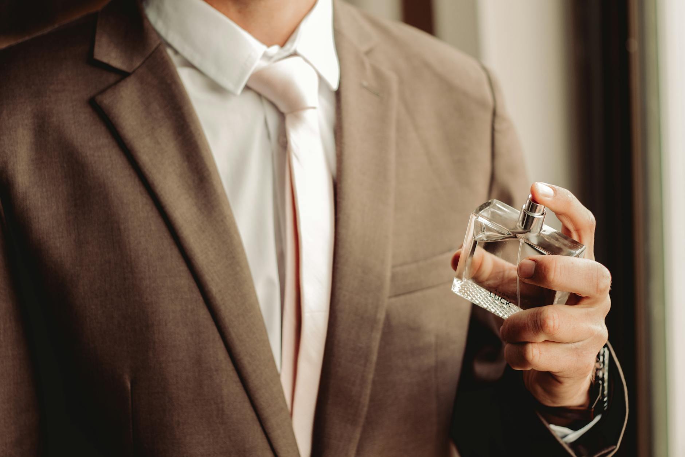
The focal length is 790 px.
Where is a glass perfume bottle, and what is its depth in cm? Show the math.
Position in the image: (504, 256)
Edges: (477, 303), (542, 206)
Size in the image = √((542 − 477)² + (303 − 206)²) = 117 px
Real size ≈ 7.3 cm
Depth = focal length × real size / size in the image = 790 × 7.3 / 117 = 49.3 cm
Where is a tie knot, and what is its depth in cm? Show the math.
Position in the image: (288, 84)
Edges: (250, 76), (318, 90)
Size in the image = √((318 − 250)² + (90 − 76)²) = 69 px
Real size ≈ 5.0 cm
Depth = focal length × real size / size in the image = 790 × 5.0 / 69 = 57.2 cm
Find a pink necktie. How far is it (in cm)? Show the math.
Position in the image: (302, 237)
Edges: (296, 56), (308, 454)
Size in the image = √((308 − 296)² + (454 − 56)²) = 398 px
Real size ≈ 28.9 cm
Depth = focal length × real size / size in the image = 790 × 28.9 / 398 = 57.4 cm
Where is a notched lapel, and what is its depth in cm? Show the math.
Position in the image: (196, 219)
Edges: (100, 31), (295, 453)
Size in the image = √((295 − 100)² + (453 − 31)²) = 465 px
Real size ≈ 31.7 cm
Depth = focal length × real size / size in the image = 790 × 31.7 / 465 = 53.9 cm
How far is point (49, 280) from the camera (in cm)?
53.0
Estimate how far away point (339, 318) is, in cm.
56.0
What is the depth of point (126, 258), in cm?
53.3
